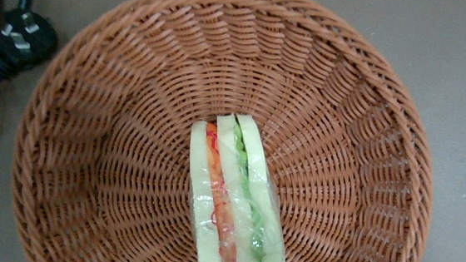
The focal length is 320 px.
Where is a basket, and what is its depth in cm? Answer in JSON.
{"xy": [109, 134], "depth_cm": 26.0}
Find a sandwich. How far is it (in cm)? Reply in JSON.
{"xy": [237, 234], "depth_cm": 18.6}
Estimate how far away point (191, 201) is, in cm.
20.8
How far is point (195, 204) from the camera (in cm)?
19.7
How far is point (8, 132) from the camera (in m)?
0.27
